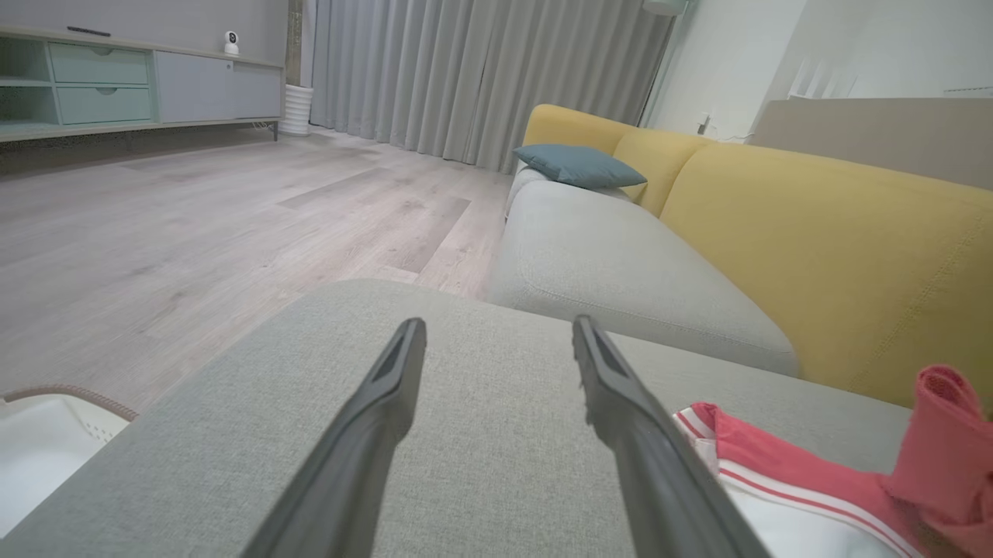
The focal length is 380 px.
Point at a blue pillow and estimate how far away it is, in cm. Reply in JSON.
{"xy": [577, 165], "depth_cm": 166.2}
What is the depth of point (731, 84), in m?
1.890
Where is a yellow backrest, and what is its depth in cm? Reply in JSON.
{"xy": [849, 242], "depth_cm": 67.2}
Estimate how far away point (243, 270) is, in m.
1.091
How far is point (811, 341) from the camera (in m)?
0.697
